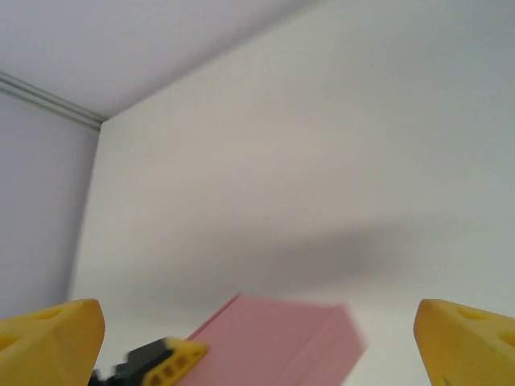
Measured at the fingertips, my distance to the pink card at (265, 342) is 6in.
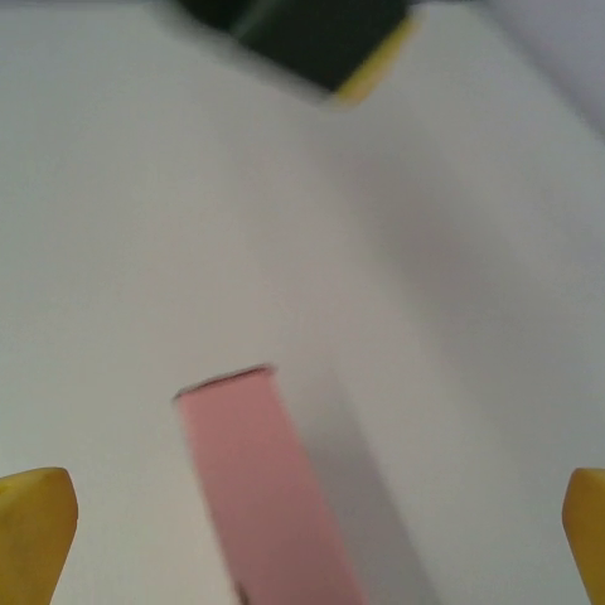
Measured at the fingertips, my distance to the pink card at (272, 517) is 4in.
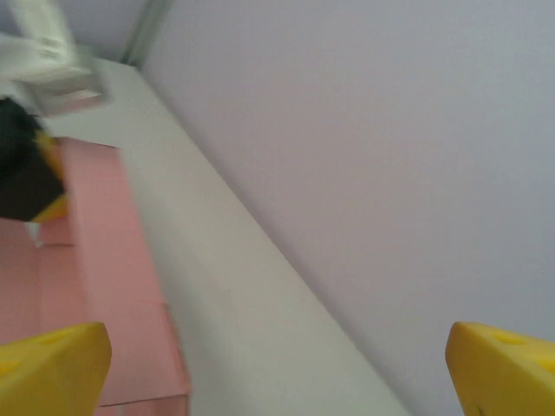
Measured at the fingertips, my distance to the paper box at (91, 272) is 5in.
